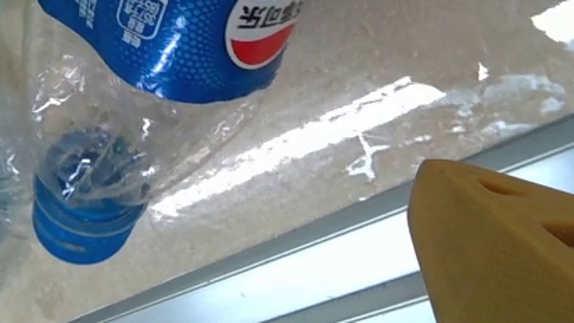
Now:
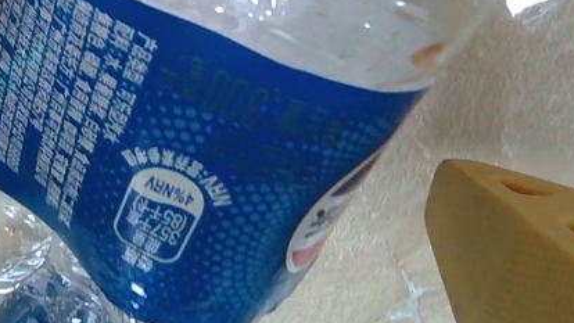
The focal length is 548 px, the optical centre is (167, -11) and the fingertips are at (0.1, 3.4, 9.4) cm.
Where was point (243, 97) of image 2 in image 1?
out of view
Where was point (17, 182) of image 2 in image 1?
[62, 5]
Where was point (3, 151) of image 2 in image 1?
out of view
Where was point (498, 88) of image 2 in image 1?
out of view
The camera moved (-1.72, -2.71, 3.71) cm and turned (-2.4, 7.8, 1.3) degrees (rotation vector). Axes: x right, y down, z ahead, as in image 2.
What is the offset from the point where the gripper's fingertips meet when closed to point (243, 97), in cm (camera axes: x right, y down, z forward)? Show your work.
Same point in image 1: out of view, so can't triangulate
Depth ≈ 5.5 cm
Right of the camera = (x - centre x) × depth / focal length = (243 - 167) × 5.5 / 548 = 0.8 cm
Down from the camera = (y - centre y) × depth / focal length = (97 - (-11)) × 5.5 / 548 = 1.1 cm
From the fingertips = (right, down, depth) - fingertips = (0.8, 1.1, 5.5) - (0.1, 3.4, 9.4) = (0.7, -2.3, -3.9) cm
Would the fingertips close on that exact spot? no
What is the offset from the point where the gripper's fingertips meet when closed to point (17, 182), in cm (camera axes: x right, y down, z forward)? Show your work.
Same point in image 1: (62, 5)
Lens distortion: small
With the camera's turn undone = (62, 5) rotated by (2.4, -7.8, -1.3) degrees = (-18, -14)
Shift in y = -14 - 182 = -196 px
Pixels from centre = -14 - (-11) = -3 px
Depth = (focal length × move down - pixels from centre × move ahead) / shift = (548 × (-2.71) - (-3) × 3.71) / (-196) = (-1485.08 - (-11.13)) / (-196) = -1473.95 / (-196) = 7.5 cm
Right of the camera = (x - centre x) × depth / focal length = (17 - 167) × 7.5 / 548 = -2.1 cm
Down from the camera = (y - centre y) × depth / focal length = (182 - (-11)) × 7.5 / 548 = 2.6 cm
From the fingertips = (right, down, depth) - fingertips = (-2.1, 2.6, 7.5) - (0.1, 3.4, 9.4) = (-2.2, -0.8, -1.9) cm
Would the fingertips close on that exact spot? maybe
